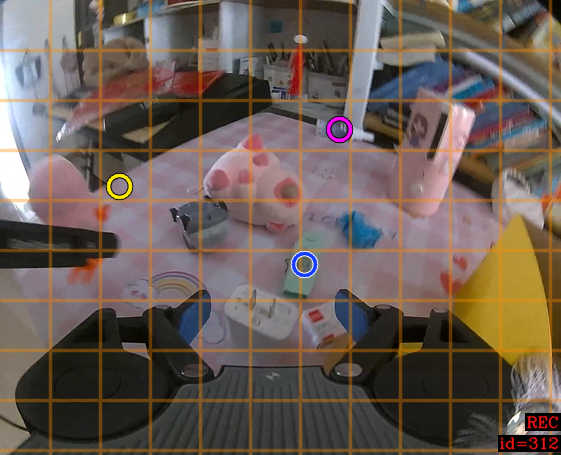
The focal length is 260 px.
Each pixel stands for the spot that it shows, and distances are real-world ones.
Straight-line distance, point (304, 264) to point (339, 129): thirty-five centimetres.
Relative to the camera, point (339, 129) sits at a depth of forty-eight centimetres.
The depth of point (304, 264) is twenty-three centimetres.
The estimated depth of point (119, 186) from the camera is thirty-four centimetres.
